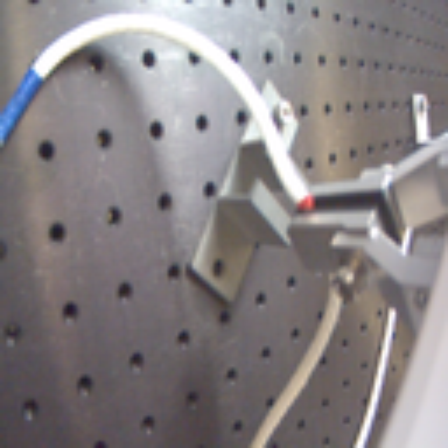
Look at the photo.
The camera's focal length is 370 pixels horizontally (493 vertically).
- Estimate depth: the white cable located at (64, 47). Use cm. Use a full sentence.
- The estimated depth of the white cable located at (64, 47) from the camera is 12.6 centimetres.
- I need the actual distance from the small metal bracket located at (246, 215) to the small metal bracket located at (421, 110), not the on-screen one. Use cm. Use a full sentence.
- The direct distance between the small metal bracket located at (246, 215) and the small metal bracket located at (421, 110) works out to 24.4 centimetres.
